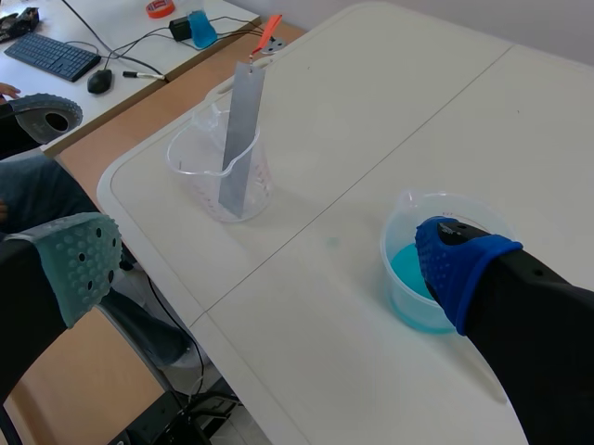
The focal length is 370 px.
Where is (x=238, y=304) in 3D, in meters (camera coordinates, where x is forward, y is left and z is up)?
(0.347, 0.061, -0.080)

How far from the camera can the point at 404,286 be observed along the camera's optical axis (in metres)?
0.243

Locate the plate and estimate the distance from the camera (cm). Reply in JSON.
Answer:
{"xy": [239, 139], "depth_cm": 36.6}

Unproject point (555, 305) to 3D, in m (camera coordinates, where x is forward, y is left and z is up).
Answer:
(0.068, -0.048, -0.016)

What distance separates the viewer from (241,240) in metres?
0.386

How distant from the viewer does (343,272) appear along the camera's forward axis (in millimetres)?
349

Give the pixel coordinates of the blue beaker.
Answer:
(408, 271)

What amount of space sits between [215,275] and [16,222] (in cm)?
109.0

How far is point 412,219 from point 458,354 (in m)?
0.118

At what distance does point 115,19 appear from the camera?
1.204m

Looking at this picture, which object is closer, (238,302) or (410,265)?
(410,265)

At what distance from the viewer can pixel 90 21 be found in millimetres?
1228

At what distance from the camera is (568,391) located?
0.065 m

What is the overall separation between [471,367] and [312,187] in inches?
9.19

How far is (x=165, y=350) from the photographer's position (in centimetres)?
114.8

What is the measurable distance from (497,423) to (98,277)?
0.292 meters

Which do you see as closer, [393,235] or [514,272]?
[514,272]

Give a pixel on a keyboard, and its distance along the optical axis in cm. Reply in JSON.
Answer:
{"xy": [51, 56], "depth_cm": 111.3}

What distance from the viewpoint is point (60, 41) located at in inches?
46.39
